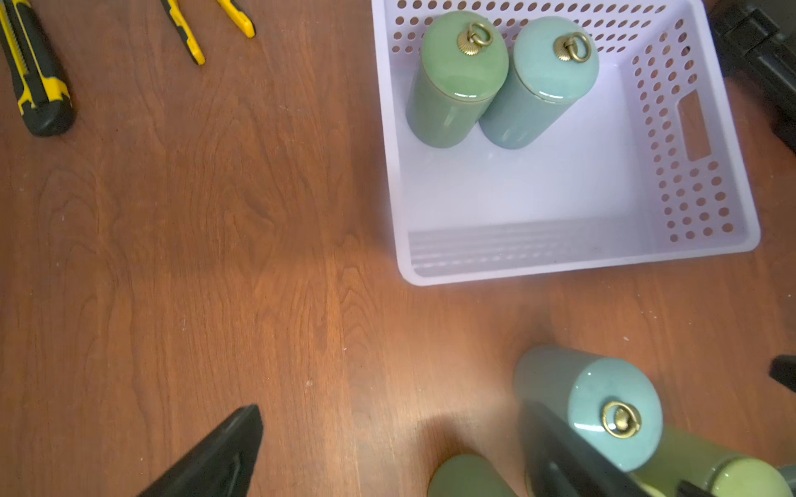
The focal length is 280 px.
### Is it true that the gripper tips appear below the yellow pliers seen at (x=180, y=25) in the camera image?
yes

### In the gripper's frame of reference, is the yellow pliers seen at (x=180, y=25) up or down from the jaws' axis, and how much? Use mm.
157 mm up

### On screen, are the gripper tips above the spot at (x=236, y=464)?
yes

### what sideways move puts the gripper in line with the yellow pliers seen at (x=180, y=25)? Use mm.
221 mm left

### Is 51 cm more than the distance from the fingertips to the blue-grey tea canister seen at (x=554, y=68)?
yes

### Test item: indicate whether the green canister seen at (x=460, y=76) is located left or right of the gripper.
right

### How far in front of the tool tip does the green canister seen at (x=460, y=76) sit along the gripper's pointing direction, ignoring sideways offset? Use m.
0.211 m

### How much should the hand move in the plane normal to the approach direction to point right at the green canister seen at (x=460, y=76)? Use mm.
57 mm right, 107 mm up

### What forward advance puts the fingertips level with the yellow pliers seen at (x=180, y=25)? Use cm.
29.9 cm

